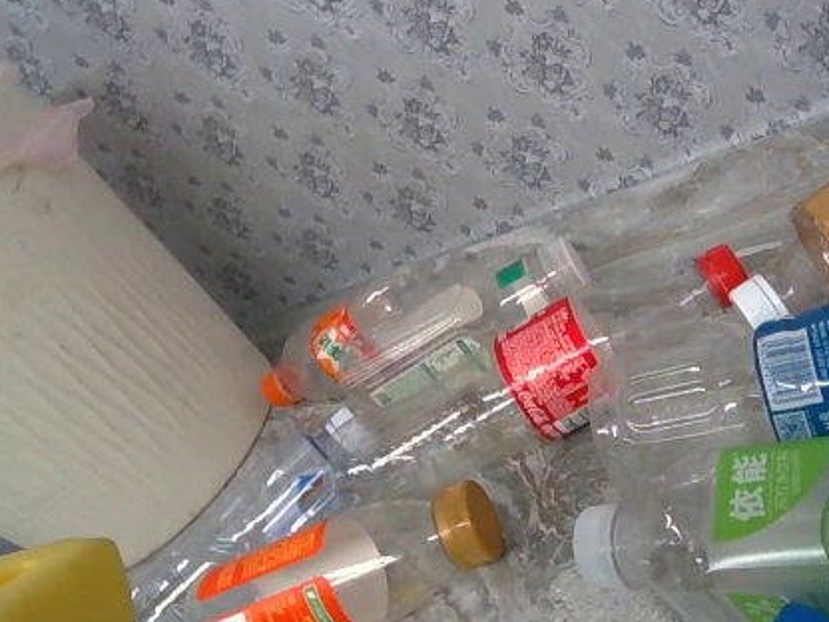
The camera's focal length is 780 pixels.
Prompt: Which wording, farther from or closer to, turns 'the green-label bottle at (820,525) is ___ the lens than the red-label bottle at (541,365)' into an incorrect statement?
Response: farther from

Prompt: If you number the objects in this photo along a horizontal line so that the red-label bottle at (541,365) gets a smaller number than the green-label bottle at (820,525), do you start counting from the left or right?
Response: left

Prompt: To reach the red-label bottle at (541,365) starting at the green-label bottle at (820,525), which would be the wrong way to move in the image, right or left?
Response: right

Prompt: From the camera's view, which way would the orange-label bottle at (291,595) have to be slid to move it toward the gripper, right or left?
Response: right

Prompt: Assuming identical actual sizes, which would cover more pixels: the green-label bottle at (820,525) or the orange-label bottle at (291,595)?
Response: the green-label bottle

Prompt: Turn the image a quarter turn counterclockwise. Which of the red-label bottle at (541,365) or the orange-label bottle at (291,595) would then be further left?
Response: the red-label bottle

